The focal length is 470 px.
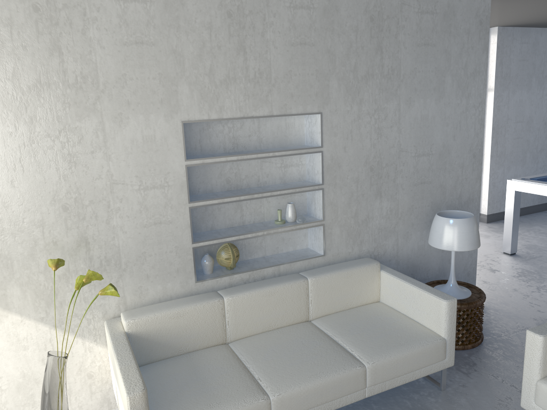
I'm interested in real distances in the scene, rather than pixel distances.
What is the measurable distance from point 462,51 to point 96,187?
274 centimetres

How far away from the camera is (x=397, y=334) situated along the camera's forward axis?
110 inches

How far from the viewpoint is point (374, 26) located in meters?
3.14

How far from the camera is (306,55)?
2969 mm

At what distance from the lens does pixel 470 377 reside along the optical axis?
2993mm

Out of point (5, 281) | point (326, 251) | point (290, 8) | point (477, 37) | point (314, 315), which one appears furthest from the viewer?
point (477, 37)

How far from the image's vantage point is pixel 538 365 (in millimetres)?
2338

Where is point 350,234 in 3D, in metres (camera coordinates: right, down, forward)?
(0.55, 0.21, 3.37)

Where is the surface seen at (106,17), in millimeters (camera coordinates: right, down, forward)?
(-862, -967, 2439)

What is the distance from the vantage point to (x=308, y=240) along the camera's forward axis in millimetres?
3477

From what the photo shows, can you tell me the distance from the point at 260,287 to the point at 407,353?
0.92 metres

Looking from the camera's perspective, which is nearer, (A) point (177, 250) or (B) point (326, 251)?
(A) point (177, 250)

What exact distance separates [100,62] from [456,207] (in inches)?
111

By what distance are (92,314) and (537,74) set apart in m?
6.22

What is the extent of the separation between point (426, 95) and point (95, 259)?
250cm

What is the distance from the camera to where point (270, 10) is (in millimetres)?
2814

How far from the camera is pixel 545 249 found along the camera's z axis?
5.24 m

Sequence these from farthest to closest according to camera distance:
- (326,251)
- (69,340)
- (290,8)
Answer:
(326,251) → (290,8) → (69,340)

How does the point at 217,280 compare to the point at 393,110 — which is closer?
the point at 217,280

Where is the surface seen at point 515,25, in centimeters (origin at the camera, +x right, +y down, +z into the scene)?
(295, -219, 577)

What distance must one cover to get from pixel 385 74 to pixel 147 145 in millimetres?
1690

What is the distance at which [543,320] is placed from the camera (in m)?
3.68
